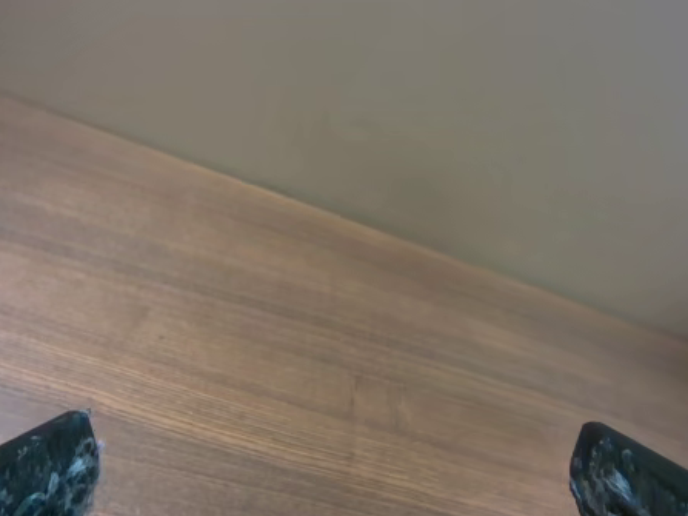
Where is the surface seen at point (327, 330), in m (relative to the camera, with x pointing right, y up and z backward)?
(-0.015, -0.062, -0.426)

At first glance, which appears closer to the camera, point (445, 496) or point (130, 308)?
point (445, 496)

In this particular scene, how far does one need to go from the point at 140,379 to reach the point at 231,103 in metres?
0.38

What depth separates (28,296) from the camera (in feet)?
1.09

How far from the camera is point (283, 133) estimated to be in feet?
1.97

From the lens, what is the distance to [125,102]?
1.927 feet

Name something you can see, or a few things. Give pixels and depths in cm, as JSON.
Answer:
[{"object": "plain wall", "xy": [542, 113], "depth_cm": 58.2}]

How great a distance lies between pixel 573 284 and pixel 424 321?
305mm

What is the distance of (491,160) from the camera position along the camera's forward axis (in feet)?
2.00

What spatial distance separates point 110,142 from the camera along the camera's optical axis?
22.53 inches

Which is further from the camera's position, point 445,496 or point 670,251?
point 670,251

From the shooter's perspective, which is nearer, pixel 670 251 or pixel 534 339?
pixel 534 339

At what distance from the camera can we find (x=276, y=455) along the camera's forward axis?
0.30m

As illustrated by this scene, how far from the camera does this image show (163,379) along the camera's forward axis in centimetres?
31.8

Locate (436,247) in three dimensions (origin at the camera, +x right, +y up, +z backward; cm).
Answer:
(12.2, 1.4, -66.6)

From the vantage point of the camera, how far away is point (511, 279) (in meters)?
0.67

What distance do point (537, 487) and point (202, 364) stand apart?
0.26m

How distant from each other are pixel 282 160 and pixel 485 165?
0.25m
